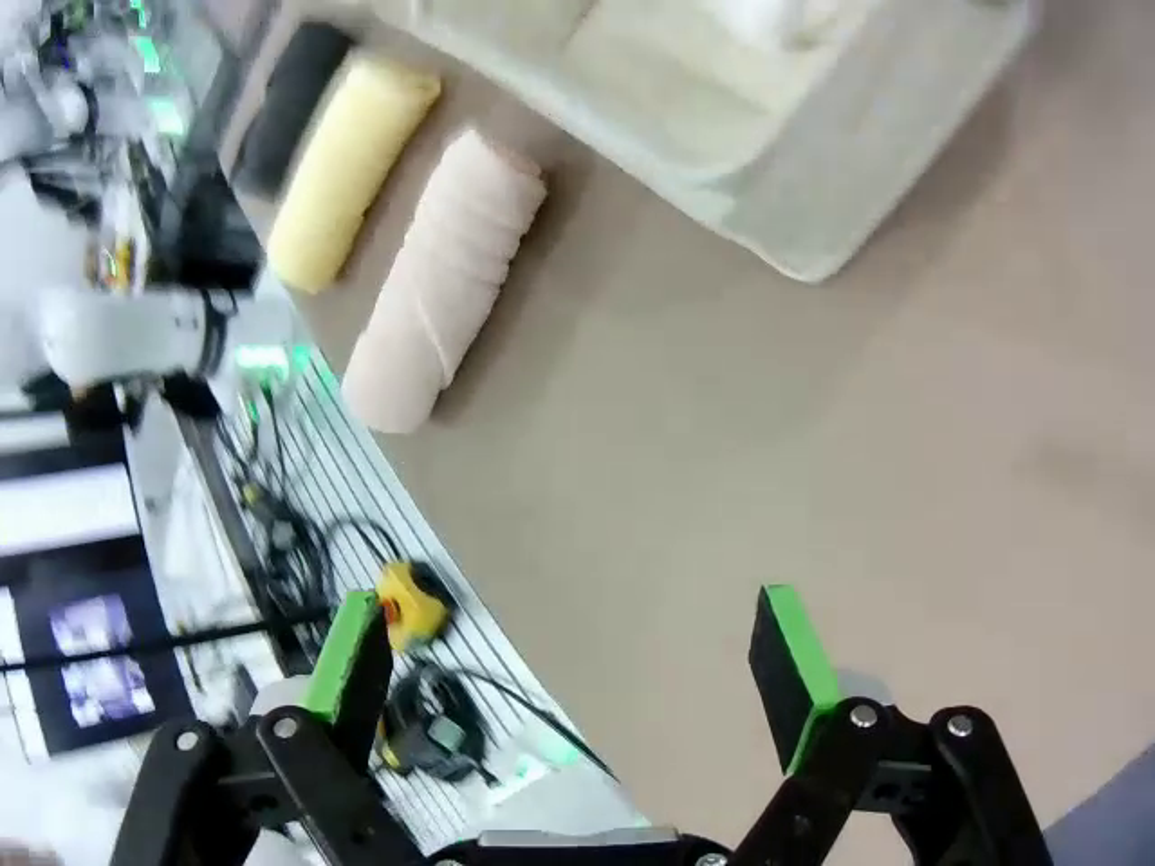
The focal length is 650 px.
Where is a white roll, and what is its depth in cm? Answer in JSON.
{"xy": [482, 197], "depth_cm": 38.5}
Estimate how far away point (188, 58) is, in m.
1.61
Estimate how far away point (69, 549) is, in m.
0.96
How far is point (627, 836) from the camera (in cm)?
7.7
